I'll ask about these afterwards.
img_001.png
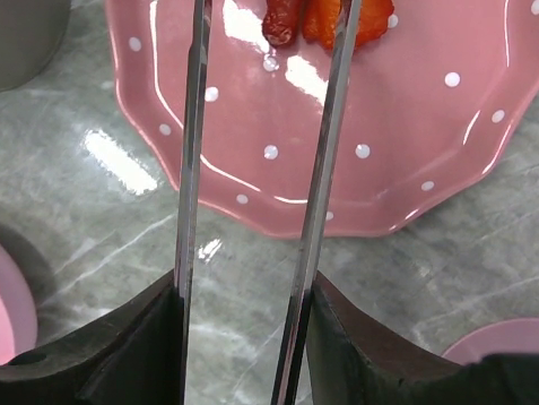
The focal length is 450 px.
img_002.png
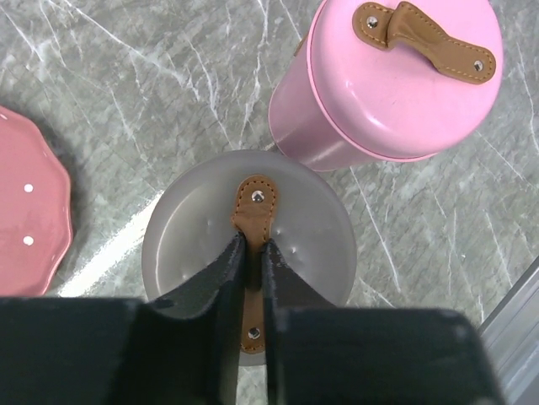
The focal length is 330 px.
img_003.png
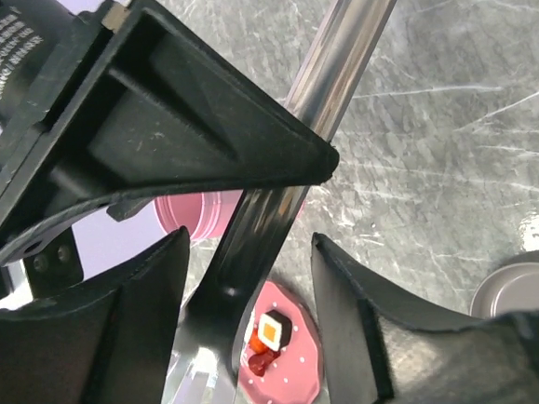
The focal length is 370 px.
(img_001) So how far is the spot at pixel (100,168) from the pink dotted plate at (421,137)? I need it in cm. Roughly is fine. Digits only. 17
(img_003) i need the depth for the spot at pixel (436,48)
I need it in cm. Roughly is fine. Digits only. 34
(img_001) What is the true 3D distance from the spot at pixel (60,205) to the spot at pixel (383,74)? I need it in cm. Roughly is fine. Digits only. 19
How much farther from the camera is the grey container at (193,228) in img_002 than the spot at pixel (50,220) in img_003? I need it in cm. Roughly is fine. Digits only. 3
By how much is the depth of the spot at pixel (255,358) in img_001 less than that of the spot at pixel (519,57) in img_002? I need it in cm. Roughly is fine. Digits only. 12
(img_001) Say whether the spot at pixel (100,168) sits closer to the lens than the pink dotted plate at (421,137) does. No
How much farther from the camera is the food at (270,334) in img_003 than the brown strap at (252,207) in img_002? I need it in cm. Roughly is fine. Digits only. 34
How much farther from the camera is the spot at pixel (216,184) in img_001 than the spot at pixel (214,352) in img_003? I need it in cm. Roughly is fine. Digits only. 9
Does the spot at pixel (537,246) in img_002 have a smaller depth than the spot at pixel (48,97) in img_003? No
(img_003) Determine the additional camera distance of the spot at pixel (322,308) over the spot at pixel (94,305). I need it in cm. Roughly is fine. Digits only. 4
